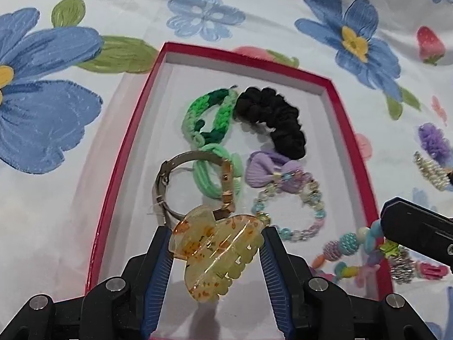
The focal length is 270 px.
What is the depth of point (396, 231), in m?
0.10
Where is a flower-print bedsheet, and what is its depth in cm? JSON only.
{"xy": [11, 98], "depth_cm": 19.2}
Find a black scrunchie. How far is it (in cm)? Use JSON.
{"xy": [271, 124], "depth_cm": 24.7}
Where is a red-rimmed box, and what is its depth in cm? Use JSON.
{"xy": [131, 146], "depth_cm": 20.2}
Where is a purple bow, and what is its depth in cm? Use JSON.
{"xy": [271, 172], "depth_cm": 22.1}
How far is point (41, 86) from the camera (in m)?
0.21
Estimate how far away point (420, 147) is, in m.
0.36
